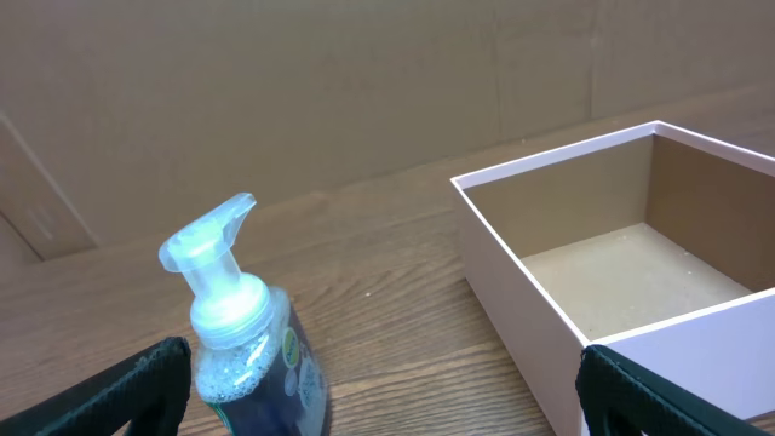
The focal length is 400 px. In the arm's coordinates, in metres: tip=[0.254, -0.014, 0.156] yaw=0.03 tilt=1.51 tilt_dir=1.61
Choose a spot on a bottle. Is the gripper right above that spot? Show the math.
Bottle: pixel (262, 386)
Spot straight below the gripper: below the image
Error right in the image ≈ -0.084 m
Error up in the image ≈ 0.067 m
Image right, in the arm's axes = (cos(yaw), sin(yaw)) = (cos(0.03), sin(0.03)) = (1.000, 0.030)
Image up, in the arm's axes = (-sin(yaw), cos(yaw)) = (-0.030, 1.000)
Move = error right × image right + error up × image up = -0.084 × (1.000, 0.030) + 0.067 × (-0.030, 1.000) = (-0.086, 0.064) m
Target = tip + move = (0.254, -0.014) + (-0.086, 0.064) = (0.168, 0.050) m
Length of the move = √((-0.086)² + 0.064²) = 0.107 m
Lined up (within 0.02 m)? 0.107 ≥ 0.02, so no
